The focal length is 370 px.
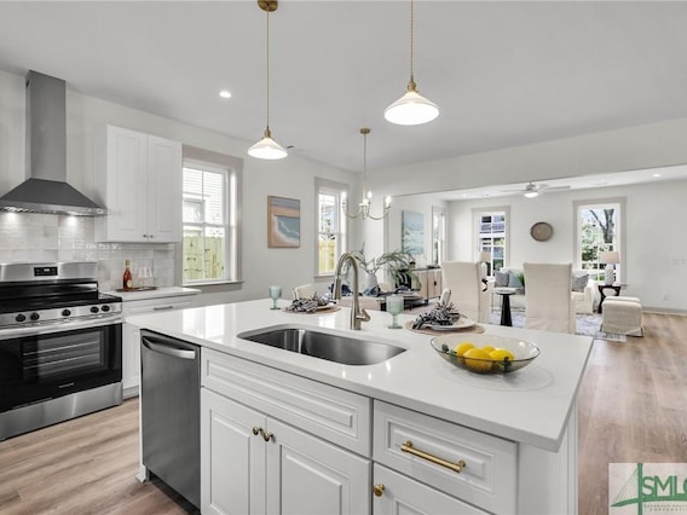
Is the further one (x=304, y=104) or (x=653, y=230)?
(x=653, y=230)

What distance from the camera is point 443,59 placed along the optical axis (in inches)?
109

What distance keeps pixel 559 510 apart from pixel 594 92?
11.5 feet

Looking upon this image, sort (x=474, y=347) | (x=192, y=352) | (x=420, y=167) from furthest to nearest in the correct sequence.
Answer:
(x=420, y=167)
(x=192, y=352)
(x=474, y=347)

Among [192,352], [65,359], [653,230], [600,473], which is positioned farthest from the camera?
[653,230]

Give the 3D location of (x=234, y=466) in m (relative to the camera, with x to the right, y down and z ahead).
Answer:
(-0.44, 0.84, 1.49)

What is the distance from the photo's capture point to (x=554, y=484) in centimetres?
104

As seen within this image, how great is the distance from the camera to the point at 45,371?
2662 mm

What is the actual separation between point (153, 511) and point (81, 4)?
2816 millimetres

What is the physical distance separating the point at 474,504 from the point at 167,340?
4.92 ft

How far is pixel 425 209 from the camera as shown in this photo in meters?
8.81

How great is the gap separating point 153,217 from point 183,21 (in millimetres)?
1847

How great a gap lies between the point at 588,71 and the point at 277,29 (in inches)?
95.8

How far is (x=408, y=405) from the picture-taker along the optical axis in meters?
0.96

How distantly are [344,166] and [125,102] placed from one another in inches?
131

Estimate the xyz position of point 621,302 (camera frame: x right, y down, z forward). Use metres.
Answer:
(4.13, 0.67, 5.47)

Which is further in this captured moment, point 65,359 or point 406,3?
point 65,359

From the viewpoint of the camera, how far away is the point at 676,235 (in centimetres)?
706

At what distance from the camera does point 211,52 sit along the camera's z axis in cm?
267

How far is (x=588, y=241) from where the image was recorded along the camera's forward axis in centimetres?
807

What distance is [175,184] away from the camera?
12.2ft

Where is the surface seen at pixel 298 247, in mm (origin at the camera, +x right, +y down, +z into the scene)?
(-671, -152, 5465)

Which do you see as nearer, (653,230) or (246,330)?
(246,330)
